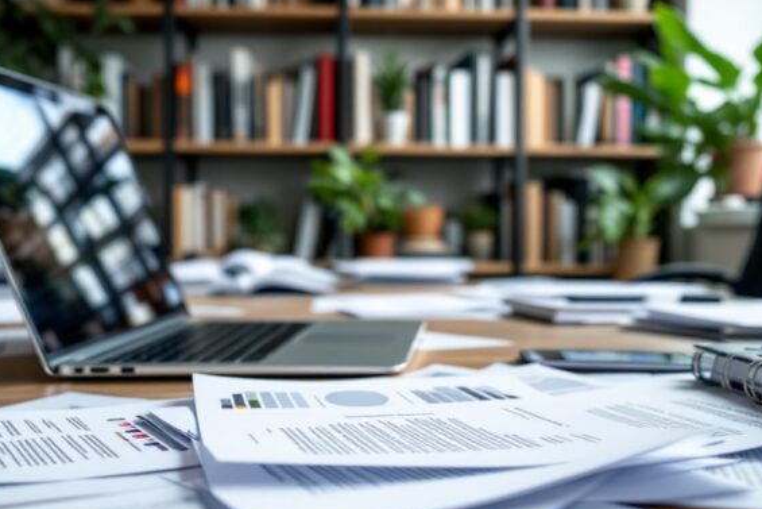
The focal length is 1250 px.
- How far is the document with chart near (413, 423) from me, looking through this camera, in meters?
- 0.589 m
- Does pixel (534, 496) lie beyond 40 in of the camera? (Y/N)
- N
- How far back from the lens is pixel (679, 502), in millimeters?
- 521 mm
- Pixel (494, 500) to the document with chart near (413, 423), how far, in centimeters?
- 10.2 cm
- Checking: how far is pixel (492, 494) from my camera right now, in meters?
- 0.494 m
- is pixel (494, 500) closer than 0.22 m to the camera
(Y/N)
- N
